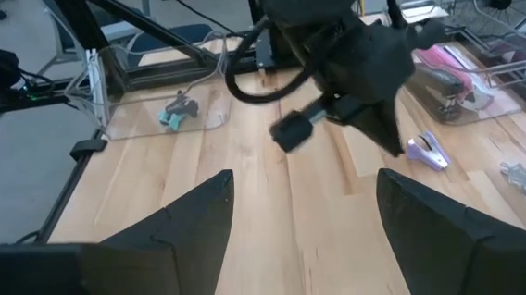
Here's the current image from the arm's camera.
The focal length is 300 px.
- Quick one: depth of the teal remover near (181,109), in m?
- The teal remover near (181,109) sits about 0.534 metres away.
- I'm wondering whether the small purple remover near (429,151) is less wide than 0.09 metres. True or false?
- true
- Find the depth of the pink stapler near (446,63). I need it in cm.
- 48.5 centimetres from the camera.
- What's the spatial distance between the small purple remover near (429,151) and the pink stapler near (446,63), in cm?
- roughly 16.3 centimetres
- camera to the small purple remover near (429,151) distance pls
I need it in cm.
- Its depth is about 42.4 centimetres.
